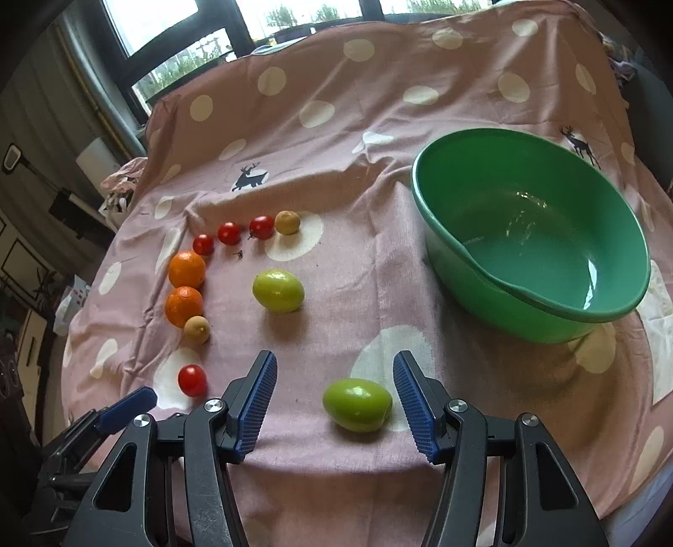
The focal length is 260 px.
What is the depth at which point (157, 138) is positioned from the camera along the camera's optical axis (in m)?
0.464

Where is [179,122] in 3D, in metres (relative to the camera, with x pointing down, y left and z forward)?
(-0.422, 0.395, 0.467)

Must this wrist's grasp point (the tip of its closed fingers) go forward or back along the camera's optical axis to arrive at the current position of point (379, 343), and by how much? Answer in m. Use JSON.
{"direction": "forward", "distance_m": 0.049}

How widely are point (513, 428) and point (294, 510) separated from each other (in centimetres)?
14.5

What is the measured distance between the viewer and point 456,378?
0.458ft

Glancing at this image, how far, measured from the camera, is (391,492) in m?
0.109

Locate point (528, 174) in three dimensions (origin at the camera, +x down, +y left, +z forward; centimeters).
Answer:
(-11.6, -19.6, 19.0)

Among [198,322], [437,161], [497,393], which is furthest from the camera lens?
[198,322]

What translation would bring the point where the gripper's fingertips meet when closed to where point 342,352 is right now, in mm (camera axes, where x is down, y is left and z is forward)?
(10, -4, 58)

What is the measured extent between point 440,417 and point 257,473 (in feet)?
0.397

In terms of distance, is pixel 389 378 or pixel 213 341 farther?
pixel 213 341

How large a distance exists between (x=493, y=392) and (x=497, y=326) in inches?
1.76

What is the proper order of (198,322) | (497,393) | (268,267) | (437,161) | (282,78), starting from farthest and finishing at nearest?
(282,78)
(268,267)
(198,322)
(437,161)
(497,393)

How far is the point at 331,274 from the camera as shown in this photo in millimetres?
232

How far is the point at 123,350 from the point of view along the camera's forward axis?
0.233m

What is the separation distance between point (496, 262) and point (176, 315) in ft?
0.980

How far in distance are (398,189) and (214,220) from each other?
23.2cm

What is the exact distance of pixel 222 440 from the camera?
0.211 ft

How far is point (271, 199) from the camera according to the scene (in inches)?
11.46

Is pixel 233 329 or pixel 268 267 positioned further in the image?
pixel 268 267

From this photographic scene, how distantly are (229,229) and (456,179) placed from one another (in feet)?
0.824

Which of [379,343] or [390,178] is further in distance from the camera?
[390,178]

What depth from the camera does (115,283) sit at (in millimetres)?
330

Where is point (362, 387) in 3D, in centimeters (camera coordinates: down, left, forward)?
(5.7, -1.6, 14.1)

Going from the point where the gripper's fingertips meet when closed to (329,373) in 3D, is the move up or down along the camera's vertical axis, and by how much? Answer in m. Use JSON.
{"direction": "down", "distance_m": 0.025}

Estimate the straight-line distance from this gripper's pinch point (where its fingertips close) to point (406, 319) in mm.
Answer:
61

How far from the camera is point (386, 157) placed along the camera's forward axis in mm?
257
